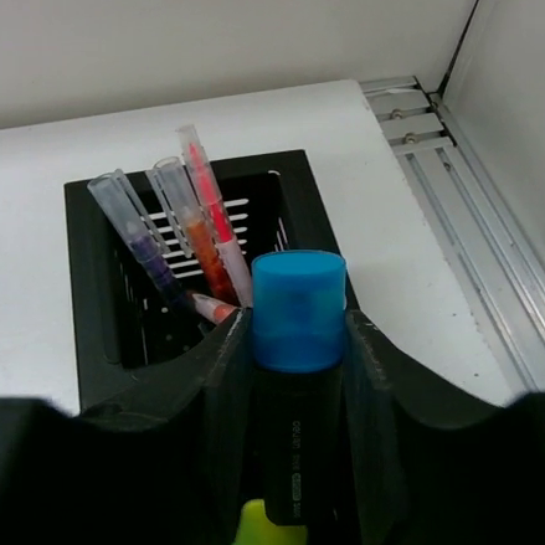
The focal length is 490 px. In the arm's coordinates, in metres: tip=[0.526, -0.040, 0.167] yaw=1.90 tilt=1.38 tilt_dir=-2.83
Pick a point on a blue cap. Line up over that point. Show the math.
Blue cap: pixel (298, 284)
Going straight down, the gripper lands at: (296, 320)
Gap right in the image ~ -0.002 m
Gap up in the image ~ 0.001 m
Image right, in the arm's axes = (cos(yaw), sin(yaw)) = (cos(1.90), sin(1.90)) = (-0.323, 0.946)
Image up, in the arm's axes = (-sin(yaw), cos(yaw)) = (-0.946, -0.323)
Move = gap right * image right + gap up * image up = -0.002 * (-0.323, 0.946) + 0.001 * (-0.946, -0.323) = (0.000, -0.002) m
Goal = tip + move = (0.526, -0.040) + (0.000, -0.002) = (0.526, -0.042) m
Distance to move = sqrt(0.000**2 + (-0.002)**2) = 0.002 m
Lined up before the move (within 0.02 m)? 0.002 < 0.02, so yes
